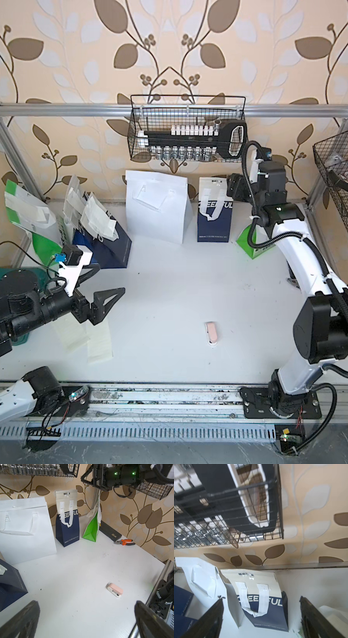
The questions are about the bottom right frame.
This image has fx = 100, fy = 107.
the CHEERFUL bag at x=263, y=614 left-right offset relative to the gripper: 0.7 centimetres right
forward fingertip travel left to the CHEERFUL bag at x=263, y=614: 10.6 centimetres
